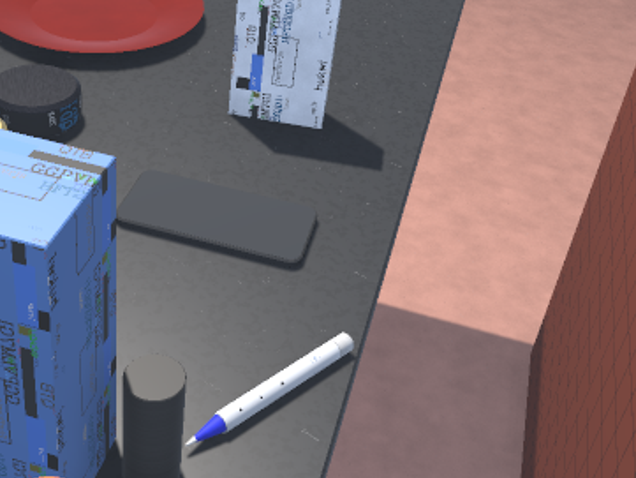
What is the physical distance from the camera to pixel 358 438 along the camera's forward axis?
1.56 meters

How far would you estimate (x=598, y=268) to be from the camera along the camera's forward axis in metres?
1.31

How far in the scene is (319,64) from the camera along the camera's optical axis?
0.85 meters

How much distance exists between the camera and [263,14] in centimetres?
82.3

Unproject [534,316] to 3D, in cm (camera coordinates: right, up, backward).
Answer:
(42.0, -14.9, -184.9)

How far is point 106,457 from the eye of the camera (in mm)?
569

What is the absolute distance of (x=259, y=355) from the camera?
0.65 metres

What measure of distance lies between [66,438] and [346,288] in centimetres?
28.9

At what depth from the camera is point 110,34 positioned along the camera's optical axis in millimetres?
982

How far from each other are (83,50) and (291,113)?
0.23 m

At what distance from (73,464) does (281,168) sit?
0.39 metres

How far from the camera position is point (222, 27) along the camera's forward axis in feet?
3.40

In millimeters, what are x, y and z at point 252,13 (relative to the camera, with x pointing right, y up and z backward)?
(-59, 205, -823)

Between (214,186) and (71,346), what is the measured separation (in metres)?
0.35
